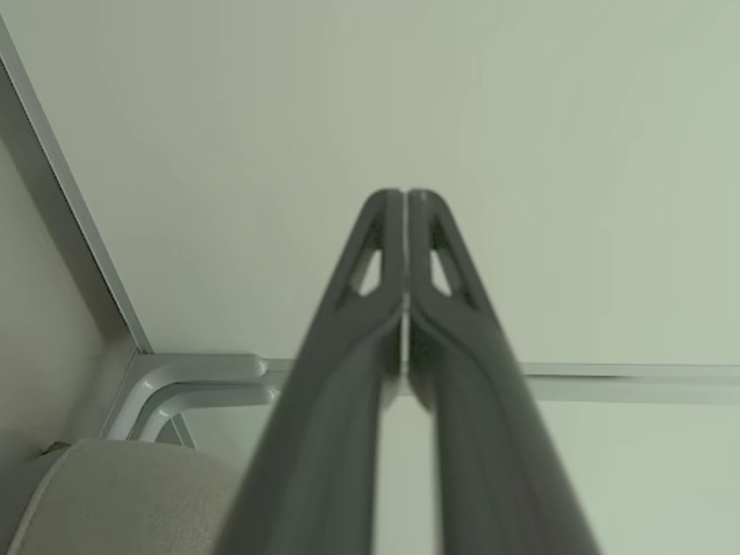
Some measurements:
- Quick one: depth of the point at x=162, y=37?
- 609 mm.
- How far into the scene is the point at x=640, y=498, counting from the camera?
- 1084 mm.
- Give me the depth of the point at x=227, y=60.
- 620 mm.
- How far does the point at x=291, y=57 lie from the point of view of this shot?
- 611 mm.
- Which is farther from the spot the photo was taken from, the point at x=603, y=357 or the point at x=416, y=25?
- The point at x=603, y=357.
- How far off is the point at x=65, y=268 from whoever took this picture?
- 890 mm.
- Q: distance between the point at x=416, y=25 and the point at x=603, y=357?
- 523 mm.
